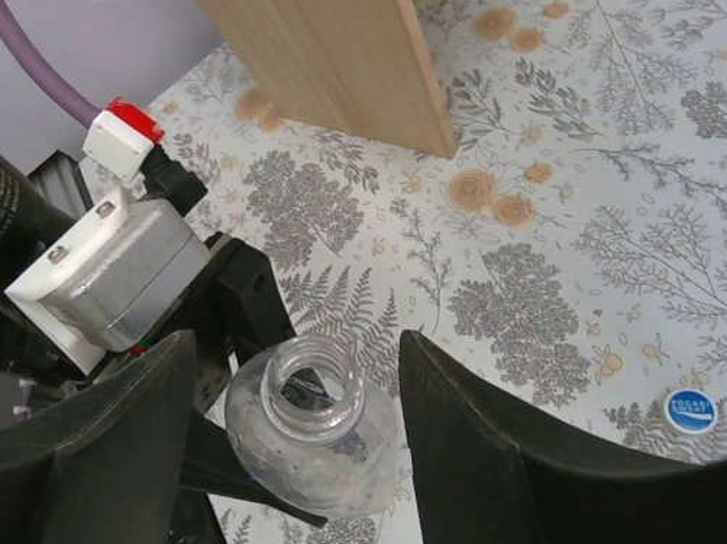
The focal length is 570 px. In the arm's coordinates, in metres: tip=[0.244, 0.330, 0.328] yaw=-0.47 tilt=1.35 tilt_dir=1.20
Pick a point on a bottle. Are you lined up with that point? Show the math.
Bottle: pixel (312, 428)
Going straight down, the gripper lands at: (340, 373)
Error right in the image: about -0.008 m
Error up in the image: about -0.017 m
Image right, in the arm's axes = (cos(yaw), sin(yaw)) = (cos(-0.47), sin(-0.47)) = (0.892, -0.453)
Image up, in the arm's axes = (-sin(yaw), cos(yaw)) = (0.453, 0.892)
Move = error right * image right + error up * image up = -0.008 * (0.892, -0.453) + (-0.017) * (0.453, 0.892) = (-0.015, -0.012) m
New position = tip + move = (0.244, 0.330) + (-0.015, -0.012) = (0.229, 0.318) m
Length of the move = sqrt((-0.015)^2 + (-0.012)^2) = 0.019 m
Lined up (within 0.02 m)? 0.019 < 0.02, so yes
